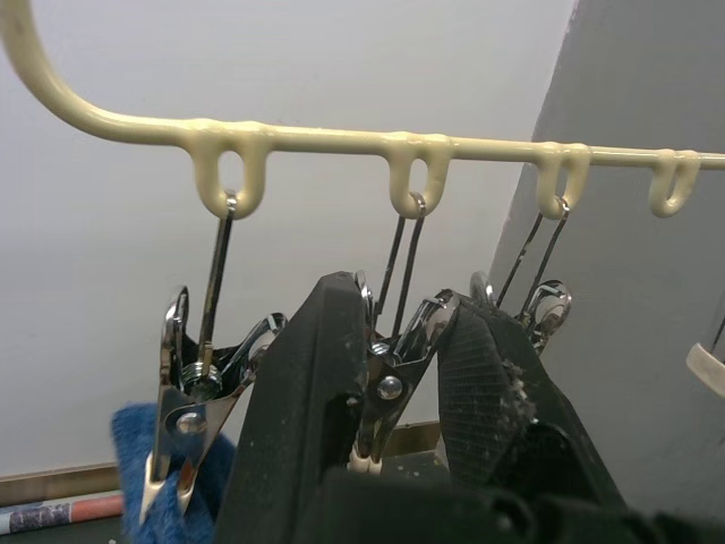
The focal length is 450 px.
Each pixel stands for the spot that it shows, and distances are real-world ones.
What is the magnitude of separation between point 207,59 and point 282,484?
562 mm

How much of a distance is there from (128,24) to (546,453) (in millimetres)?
570

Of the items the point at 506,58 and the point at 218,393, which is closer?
the point at 218,393

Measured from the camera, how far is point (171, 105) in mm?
516

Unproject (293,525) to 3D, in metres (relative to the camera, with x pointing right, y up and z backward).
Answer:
(-0.008, -0.028, -0.050)

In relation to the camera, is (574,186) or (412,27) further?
(412,27)

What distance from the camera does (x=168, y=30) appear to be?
488 mm

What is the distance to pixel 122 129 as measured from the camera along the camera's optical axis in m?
0.09

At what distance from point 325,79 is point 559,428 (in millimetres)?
594

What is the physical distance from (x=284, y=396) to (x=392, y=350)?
0.152 ft

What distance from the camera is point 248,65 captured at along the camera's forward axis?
21.15 inches

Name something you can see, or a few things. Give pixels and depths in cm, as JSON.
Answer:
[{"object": "end clip", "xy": [181, 419], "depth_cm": 11.3}, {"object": "metal clip", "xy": [385, 385], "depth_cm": 10.0}]

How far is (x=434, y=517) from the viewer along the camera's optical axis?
48 mm

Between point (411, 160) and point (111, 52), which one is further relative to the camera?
point (111, 52)

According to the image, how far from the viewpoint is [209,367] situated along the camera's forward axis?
117 millimetres

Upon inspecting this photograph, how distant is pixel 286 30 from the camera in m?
0.54

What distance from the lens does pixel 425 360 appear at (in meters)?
0.10

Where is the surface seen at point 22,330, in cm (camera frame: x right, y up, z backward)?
(-45.6, -7.9, -59.3)
